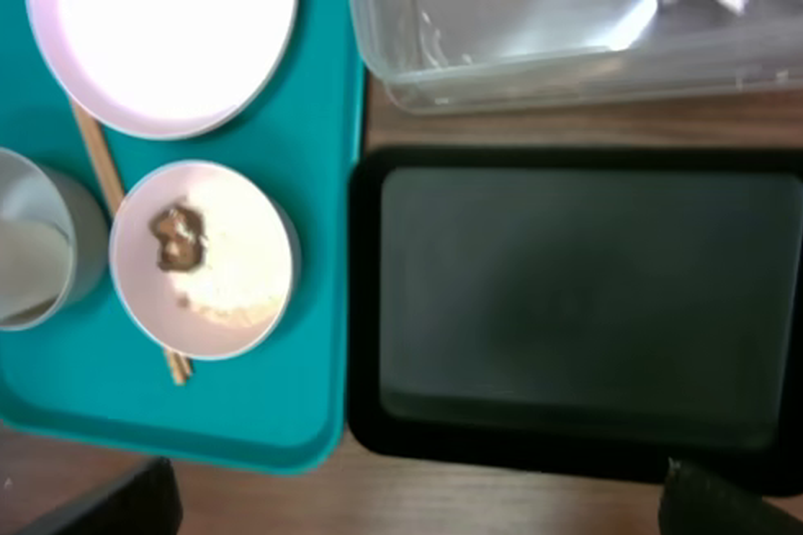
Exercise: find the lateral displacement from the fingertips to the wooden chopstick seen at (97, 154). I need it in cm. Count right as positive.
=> -22.5
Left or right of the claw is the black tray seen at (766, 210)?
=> right
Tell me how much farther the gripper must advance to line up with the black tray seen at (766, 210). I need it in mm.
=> 223
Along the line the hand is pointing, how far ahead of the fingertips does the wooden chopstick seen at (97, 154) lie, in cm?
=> 30.0
